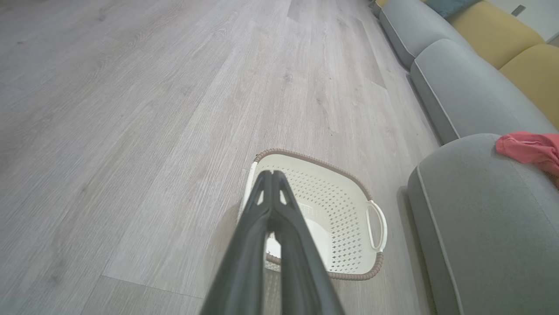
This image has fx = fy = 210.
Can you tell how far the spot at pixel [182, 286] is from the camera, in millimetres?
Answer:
394 millimetres, roughly.
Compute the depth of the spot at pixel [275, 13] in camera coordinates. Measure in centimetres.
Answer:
136.0 centimetres or so.
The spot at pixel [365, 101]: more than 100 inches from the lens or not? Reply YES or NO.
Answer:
NO
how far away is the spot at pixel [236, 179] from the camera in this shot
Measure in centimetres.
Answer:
It's roughly 56.8 centimetres from the lens.
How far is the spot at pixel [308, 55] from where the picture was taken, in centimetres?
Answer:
Roughly 118.2 centimetres from the viewpoint.
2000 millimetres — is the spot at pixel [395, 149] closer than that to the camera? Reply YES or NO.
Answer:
YES
